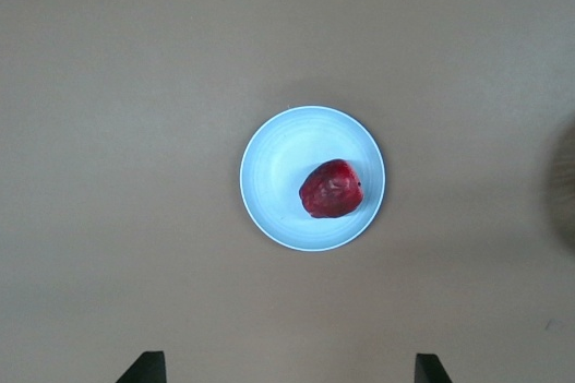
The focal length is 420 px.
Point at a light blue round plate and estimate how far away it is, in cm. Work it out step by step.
Position in the image: (302, 138)
Edge pixels: (240, 178), (384, 178)
Apparent span = 384 - 240 = 144 px
Physical span ≈ 19.8 cm
Depth = focal length × physical span / apparent span = 420 × 19.8 / 144 = 57.8 cm
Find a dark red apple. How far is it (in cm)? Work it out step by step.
Position in the image: (331, 192)
Edge pixels: (302, 201), (358, 179)
Apparent span = √((358 - 302)² + (201 - 179)²) = 60 px
Physical span ≈ 7.9 cm
Depth = focal length × physical span / apparent span = 420 × 7.9 / 60 = 55.3 cm
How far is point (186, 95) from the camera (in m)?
0.589
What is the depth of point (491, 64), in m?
0.570
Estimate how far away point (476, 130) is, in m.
0.585
